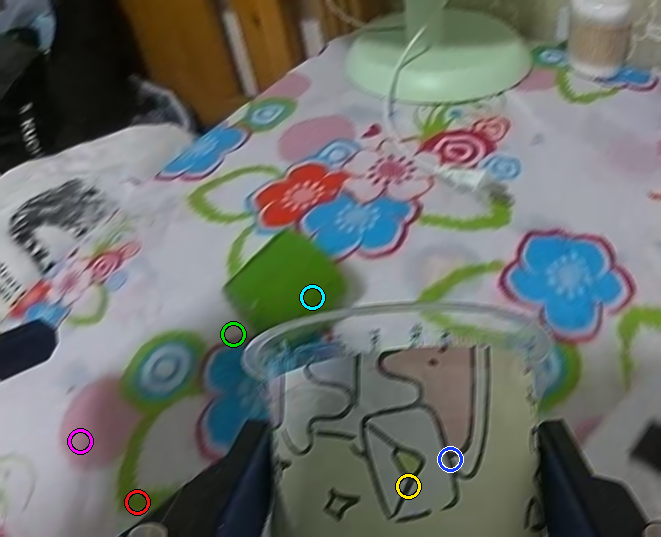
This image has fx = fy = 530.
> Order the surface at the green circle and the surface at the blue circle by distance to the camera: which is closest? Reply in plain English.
Between the surface at the green circle and the surface at the blue circle, the lens is nearest to the surface at the blue circle.
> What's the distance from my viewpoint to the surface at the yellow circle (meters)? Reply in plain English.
The range from the camera to the surface at the yellow circle is 0.086m.
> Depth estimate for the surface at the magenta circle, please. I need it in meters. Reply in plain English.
The surface at the magenta circle lies at roughly 0.276m from the camera.
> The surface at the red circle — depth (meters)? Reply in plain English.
The camera sees the surface at the red circle at a depth of 0.246m.
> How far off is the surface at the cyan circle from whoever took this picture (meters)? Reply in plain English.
In camera coordinates, the surface at the cyan circle has a depth of 0.267m.
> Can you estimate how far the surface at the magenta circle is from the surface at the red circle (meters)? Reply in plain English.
The Euclidean distance from the surface at the red circle to the surface at the magenta circle measures 0.059m.
